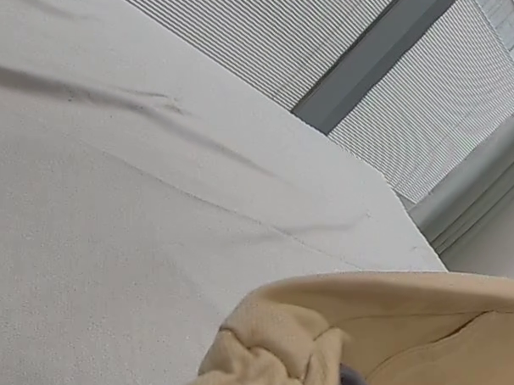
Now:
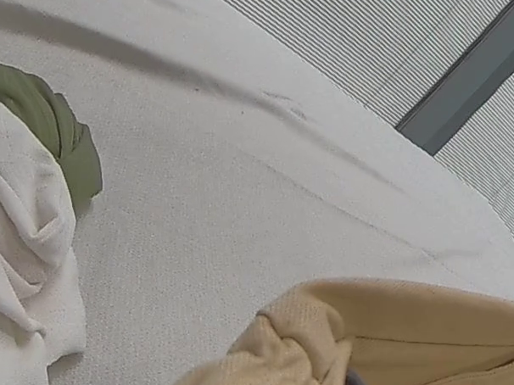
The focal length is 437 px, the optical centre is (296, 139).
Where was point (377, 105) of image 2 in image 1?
[282, 78]
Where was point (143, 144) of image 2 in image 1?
[17, 155]
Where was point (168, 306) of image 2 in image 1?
[26, 274]
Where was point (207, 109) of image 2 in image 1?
[77, 117]
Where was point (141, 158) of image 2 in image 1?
[13, 166]
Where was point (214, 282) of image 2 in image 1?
[63, 257]
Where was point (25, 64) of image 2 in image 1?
out of view
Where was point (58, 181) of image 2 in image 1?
out of view
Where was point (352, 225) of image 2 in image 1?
[203, 208]
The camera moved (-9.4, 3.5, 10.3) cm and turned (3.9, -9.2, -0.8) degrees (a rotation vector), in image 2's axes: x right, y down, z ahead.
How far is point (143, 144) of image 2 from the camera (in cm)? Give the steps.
Same point in image 1: (17, 155)
Lens distortion: too large to triangulate
Depth by eye ≈ 31.1 cm
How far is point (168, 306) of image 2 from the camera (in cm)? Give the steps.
Same point in image 1: (26, 274)
Lens distortion: too large to triangulate
Depth by eye ≈ 21.6 cm
